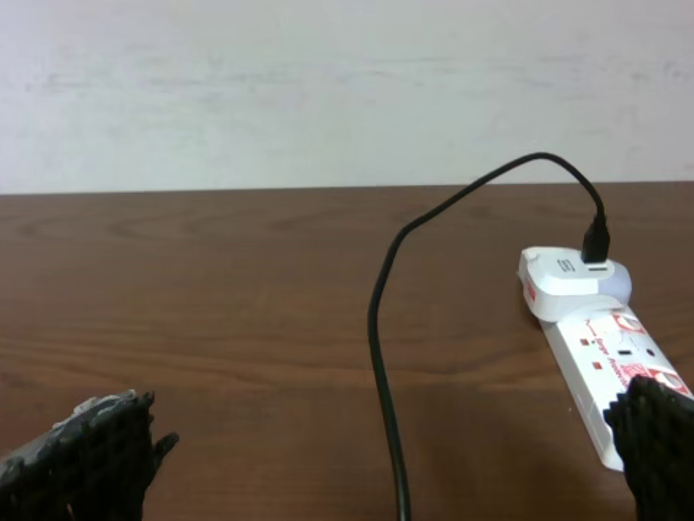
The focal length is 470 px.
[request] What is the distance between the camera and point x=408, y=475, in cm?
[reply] 26.3
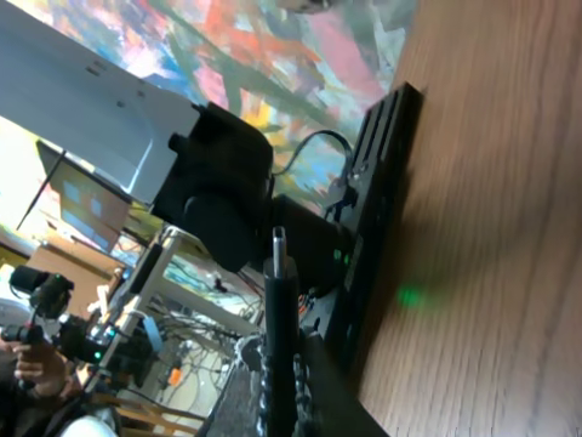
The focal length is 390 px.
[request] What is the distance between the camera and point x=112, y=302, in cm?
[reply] 201.2
